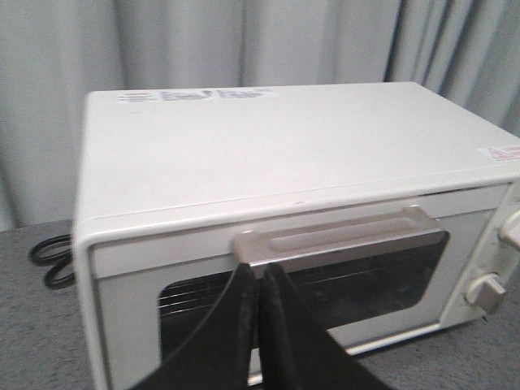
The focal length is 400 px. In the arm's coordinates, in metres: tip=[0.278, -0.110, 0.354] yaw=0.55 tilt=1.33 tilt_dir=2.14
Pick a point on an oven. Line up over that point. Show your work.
Oven: pixel (376, 190)
Where the gripper would land: (260, 380)
Offset right in the picture ~ 0.074 m
Offset up in the picture ~ 0.130 m
Picture right, in the arm's axes = (cos(yaw), sin(yaw)) = (cos(0.55), sin(0.55)) = (0.853, 0.523)
Picture up, in the arm's axes = (-sin(yaw), cos(yaw)) = (-0.523, 0.853)
Move = offset right * picture right + offset up * picture up = 0.074 * (0.853, 0.523) + 0.130 * (-0.523, 0.853) = (-0.005, 0.150) m
Target = tip + move = (0.278, -0.110) + (-0.005, 0.150) = (0.273, 0.040) m
Length of the move = sqrt((-0.005)**2 + 0.150**2) = 0.150 m
Lined up to begin with (within 0.02 m)? 0.150 >= 0.02, so no
